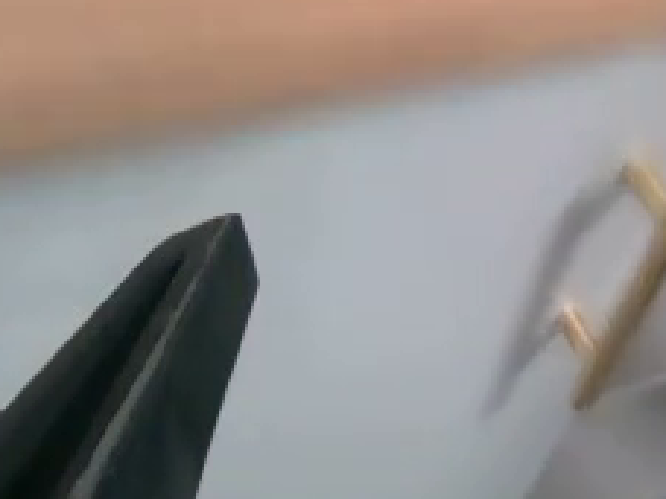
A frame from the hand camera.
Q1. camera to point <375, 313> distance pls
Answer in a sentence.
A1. Seen from the camera, point <375, 313> lies at a depth of 32.3 cm.

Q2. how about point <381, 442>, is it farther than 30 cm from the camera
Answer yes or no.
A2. yes

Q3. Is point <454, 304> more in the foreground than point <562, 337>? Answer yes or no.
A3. yes

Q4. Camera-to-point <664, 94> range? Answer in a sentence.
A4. The estimated depth of point <664, 94> from the camera is 27.9 cm.

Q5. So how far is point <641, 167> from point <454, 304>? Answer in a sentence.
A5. Going straight from point <641, 167> to point <454, 304> covers 8.3 cm.

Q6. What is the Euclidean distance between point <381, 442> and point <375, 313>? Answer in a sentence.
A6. As the crow flies, point <381, 442> to point <375, 313> is 11.6 cm.

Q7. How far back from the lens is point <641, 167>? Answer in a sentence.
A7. From where the picture was taken, point <641, 167> is about 30.5 cm away.

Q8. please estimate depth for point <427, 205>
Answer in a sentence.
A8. Looking through the camera, point <427, 205> is about 28.2 cm away.

